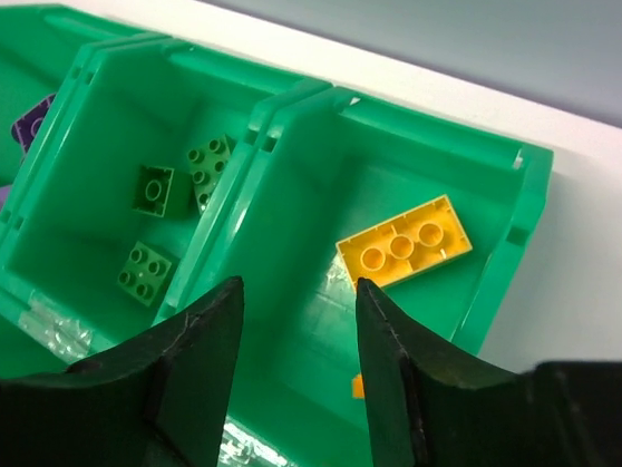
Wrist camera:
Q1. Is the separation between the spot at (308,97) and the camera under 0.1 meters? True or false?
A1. false

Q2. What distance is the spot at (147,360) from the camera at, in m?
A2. approx. 0.079 meters

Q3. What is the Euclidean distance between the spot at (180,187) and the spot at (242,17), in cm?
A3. approx. 13.8 centimeters

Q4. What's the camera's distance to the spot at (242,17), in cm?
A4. approx. 31.8 centimeters

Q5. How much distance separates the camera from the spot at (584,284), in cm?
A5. approx. 22.3 centimeters

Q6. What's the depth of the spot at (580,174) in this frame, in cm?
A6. approx. 23.3 centimeters

